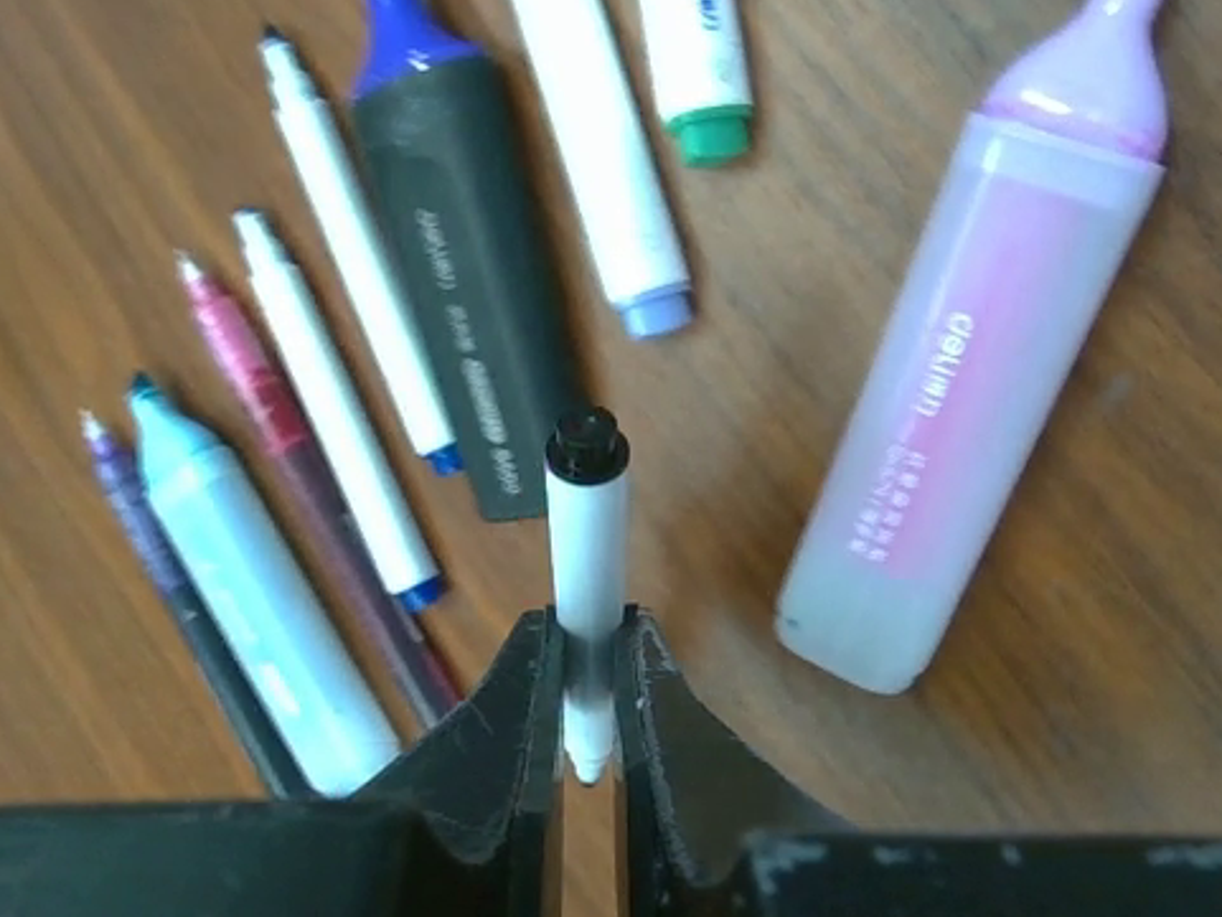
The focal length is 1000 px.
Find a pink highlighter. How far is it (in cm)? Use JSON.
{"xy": [1055, 168], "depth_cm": 11.7}
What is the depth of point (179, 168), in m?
0.205
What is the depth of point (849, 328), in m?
0.148
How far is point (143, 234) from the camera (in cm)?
21.5
